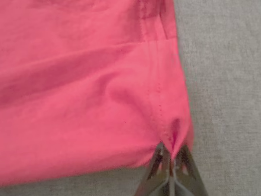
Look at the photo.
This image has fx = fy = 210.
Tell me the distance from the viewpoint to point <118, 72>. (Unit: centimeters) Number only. 14.3
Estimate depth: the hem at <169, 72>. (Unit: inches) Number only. 5.2
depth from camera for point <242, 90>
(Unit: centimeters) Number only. 14.6
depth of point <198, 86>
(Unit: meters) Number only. 0.150
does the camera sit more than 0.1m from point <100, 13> yes
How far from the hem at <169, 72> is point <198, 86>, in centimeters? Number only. 3.2
